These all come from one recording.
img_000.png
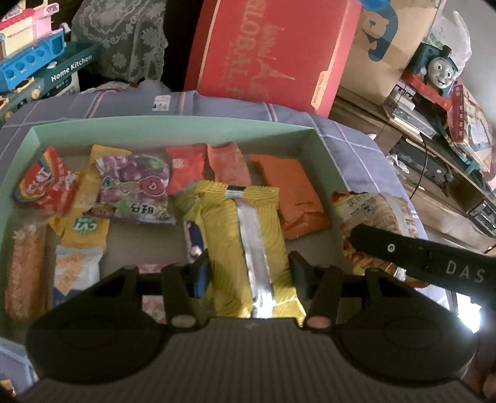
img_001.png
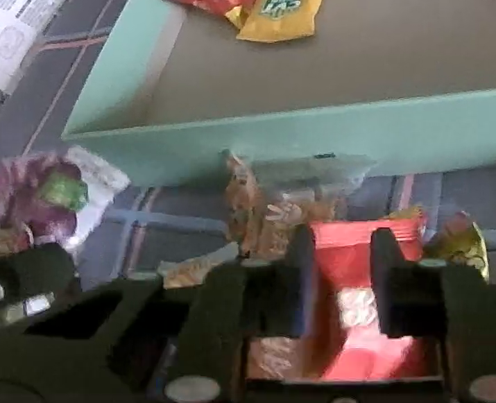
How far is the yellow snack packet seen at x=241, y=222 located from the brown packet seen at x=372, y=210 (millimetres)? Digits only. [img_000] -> 96
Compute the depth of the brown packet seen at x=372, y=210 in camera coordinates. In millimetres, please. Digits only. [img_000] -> 152
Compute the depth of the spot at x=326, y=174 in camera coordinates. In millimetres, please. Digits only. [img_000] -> 276
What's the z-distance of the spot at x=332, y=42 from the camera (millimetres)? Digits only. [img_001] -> 301
